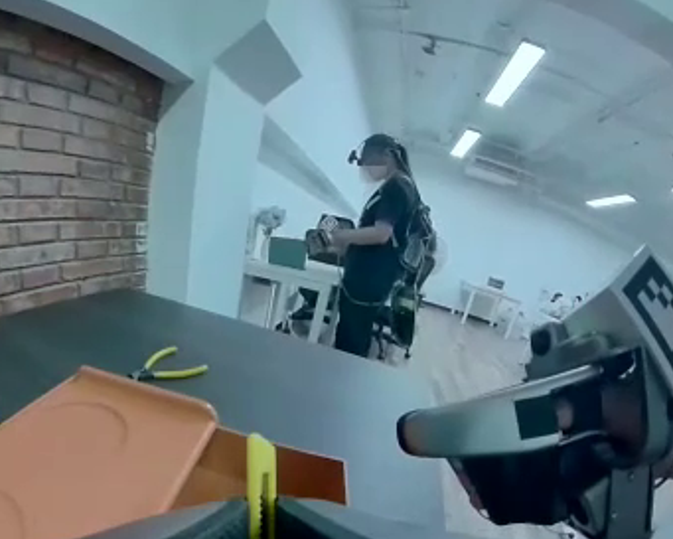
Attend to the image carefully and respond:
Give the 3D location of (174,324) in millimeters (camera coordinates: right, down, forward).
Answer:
(-315, 98, 521)

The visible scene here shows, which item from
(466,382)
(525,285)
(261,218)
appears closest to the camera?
(261,218)

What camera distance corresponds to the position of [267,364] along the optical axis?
0.462 m

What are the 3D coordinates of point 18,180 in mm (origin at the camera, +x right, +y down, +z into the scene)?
(-705, -276, 472)

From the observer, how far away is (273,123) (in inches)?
59.87

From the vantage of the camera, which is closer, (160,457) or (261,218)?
(160,457)

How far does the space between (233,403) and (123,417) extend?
183mm

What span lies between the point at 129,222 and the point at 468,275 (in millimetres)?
5624

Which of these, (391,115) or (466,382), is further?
(391,115)

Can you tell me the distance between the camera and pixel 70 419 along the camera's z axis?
13.7 centimetres

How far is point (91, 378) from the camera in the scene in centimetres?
18.3

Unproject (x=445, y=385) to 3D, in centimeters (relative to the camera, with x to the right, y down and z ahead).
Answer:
(98.8, 96.3, 250.4)

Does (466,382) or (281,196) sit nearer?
(281,196)

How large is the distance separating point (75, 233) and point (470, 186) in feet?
19.300

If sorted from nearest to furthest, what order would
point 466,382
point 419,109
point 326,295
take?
point 326,295, point 466,382, point 419,109

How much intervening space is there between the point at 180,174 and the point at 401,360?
2504 mm

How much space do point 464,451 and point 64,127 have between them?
0.990 m

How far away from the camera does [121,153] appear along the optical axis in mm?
786

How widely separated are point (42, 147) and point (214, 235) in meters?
0.632

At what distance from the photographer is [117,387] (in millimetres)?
184

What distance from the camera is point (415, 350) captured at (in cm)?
326.2

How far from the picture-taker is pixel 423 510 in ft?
0.784

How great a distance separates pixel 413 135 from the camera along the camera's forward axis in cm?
534.7
